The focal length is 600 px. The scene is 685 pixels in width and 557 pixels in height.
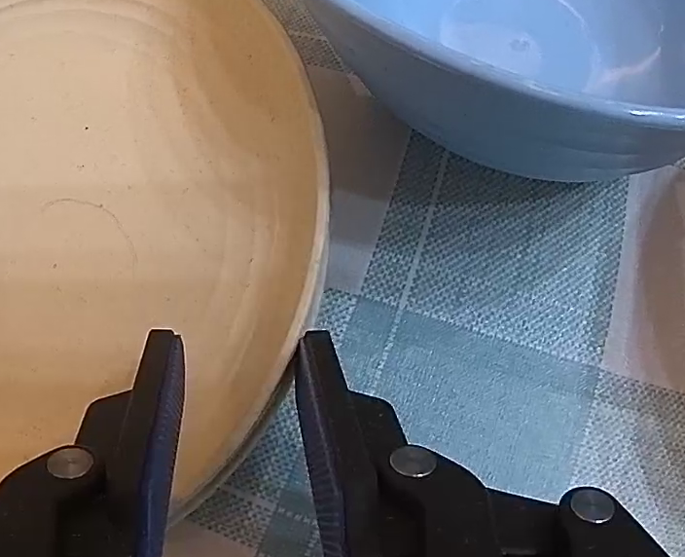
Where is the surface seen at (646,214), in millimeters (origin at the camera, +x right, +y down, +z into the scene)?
(106, -18, 187)

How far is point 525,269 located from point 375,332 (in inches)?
2.04

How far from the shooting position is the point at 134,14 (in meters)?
0.158

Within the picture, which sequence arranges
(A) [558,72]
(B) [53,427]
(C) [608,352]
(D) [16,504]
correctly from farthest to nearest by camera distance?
(A) [558,72] → (C) [608,352] → (B) [53,427] → (D) [16,504]

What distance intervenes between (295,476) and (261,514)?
15 mm

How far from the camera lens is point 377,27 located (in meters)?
0.102

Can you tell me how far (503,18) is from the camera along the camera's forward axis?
0.666 feet

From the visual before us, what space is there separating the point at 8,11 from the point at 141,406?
145 millimetres

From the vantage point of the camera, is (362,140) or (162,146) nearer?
(162,146)

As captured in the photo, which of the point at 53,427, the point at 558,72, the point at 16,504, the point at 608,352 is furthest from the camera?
the point at 558,72

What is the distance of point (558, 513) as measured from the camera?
0.073m

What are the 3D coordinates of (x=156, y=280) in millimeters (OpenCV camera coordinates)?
(-49, 1, 152)

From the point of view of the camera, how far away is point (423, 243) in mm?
187

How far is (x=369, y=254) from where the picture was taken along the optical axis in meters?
0.187

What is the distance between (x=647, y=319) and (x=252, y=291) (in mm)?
126

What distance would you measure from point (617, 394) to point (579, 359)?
1.7cm

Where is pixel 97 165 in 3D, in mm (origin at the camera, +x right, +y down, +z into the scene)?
(-69, -32, 157)

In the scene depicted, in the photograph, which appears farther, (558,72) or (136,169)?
(558,72)

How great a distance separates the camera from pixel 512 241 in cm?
18.7

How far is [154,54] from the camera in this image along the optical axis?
158 millimetres

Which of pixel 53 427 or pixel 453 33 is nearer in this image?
pixel 53 427

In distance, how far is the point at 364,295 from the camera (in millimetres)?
183

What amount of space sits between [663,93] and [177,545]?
0.713 feet
